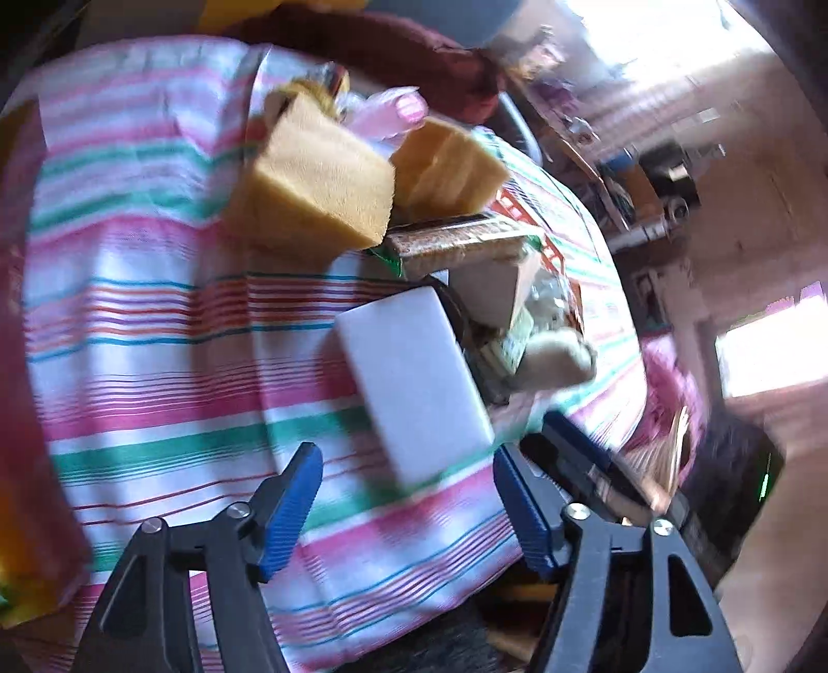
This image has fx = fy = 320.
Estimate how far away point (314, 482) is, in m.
0.107
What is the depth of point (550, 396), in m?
0.305
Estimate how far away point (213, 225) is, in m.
0.142
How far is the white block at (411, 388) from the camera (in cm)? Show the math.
Actual size ≈ 5.9 cm
Edge pixels: (366, 408), (466, 366)
Size in pixels = √((466 - 366)² + (408 - 366)²) = 108 px
Distance = focal length · actual size / size in pixels = 320 · 5.9 / 108 = 17.5 cm
